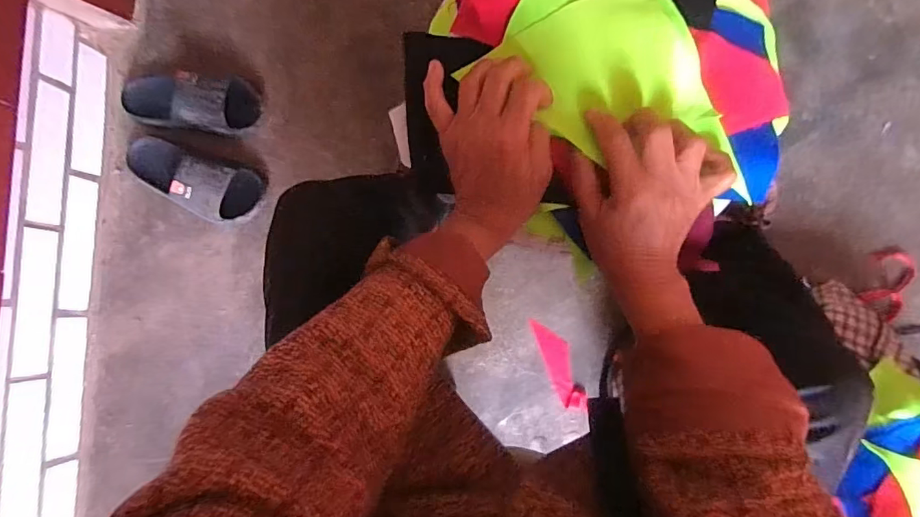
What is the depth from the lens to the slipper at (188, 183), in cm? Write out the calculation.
Edge pixels: (126, 160), (260, 203)
Actual size across the line of sight ~ 24.6 cm
Apparent size = sqrt((260 - 126)**2 + (203 - 160)**2) = 141 px
Focal length ~ 500 px
Distance = focal length * actual size / apparent size = 500 * 24.6 / 141 = 87.2 cm
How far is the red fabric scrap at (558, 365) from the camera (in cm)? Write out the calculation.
Edge pixels: (538, 321), (571, 409)
Actual size across the line of sight ~ 15.3 cm
Apparent size = sqrt((571 - 538)**2 + (409 - 321)**2) = 94 px
Distance = focal length * actual size / apparent size = 500 * 15.3 / 94 = 81.4 cm
